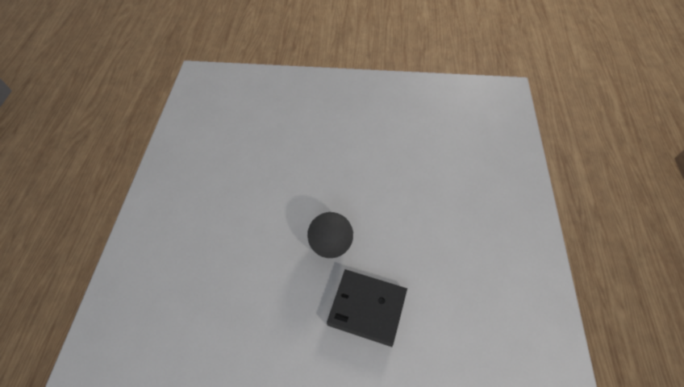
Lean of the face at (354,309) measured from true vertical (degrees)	90
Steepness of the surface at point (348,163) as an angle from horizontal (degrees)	0
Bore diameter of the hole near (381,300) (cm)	0.8
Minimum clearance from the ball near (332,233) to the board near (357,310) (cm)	1.6
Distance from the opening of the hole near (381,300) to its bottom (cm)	0.5
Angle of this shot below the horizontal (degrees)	58
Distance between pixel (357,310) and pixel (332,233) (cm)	9.2
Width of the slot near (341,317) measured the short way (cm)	0.7
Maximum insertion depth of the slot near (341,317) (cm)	1.1
